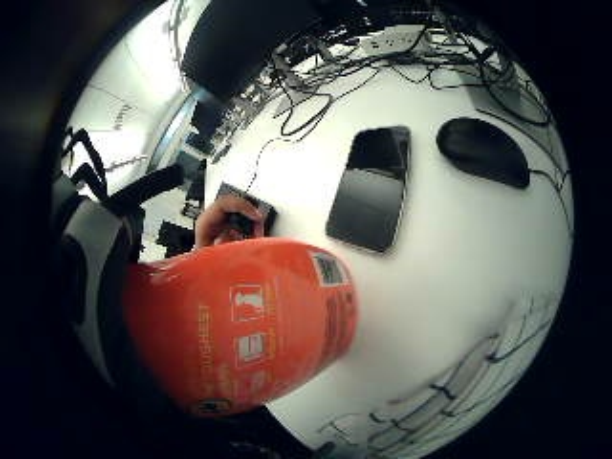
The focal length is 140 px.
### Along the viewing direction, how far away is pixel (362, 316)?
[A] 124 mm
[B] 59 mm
A

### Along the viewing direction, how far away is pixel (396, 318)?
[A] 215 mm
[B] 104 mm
B

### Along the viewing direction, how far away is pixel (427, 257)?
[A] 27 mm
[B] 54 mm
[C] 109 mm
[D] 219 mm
C

